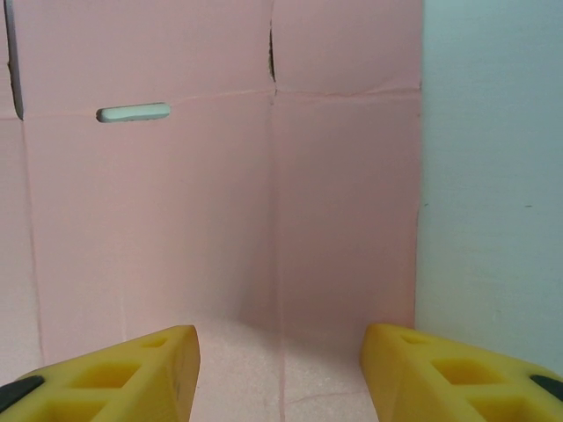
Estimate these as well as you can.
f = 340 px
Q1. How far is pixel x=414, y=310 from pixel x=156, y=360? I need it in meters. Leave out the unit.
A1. 0.060

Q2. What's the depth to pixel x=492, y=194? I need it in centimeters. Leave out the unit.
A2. 7.7

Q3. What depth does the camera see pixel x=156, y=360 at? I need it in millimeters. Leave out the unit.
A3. 71

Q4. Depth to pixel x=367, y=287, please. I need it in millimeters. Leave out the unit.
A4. 86

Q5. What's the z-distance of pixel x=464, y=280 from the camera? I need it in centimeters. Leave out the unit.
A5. 8.1

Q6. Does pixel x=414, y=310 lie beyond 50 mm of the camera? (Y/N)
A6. Y

